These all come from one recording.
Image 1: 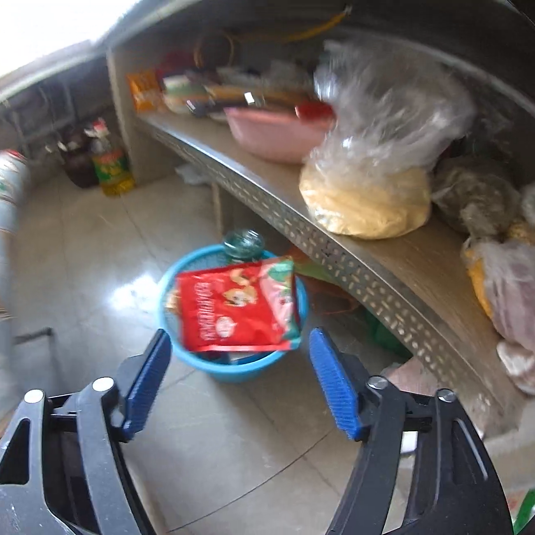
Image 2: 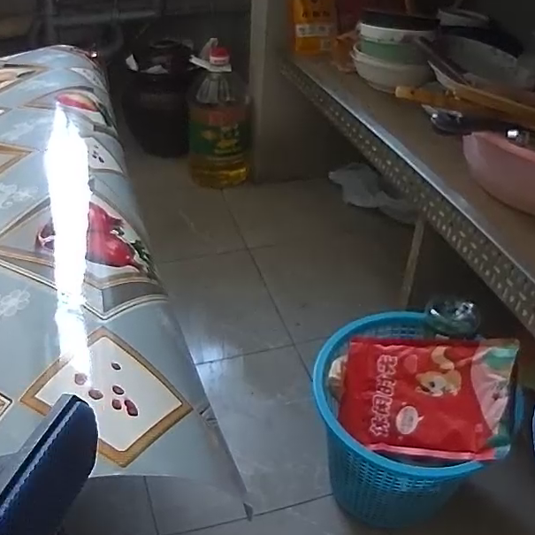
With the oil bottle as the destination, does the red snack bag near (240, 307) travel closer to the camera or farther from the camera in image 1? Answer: farther
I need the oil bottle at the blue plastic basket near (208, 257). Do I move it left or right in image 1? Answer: right
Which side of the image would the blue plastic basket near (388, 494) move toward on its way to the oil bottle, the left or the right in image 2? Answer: left
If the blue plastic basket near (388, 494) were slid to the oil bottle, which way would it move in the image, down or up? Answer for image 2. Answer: up
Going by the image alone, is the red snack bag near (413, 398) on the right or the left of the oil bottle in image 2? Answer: right
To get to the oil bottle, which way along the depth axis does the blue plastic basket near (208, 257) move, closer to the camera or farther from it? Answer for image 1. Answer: farther
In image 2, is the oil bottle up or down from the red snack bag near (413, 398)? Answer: up
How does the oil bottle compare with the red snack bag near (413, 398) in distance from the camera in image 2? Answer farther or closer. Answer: farther
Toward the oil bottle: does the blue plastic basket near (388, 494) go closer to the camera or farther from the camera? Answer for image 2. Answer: farther
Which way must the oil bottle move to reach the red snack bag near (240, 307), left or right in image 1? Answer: right
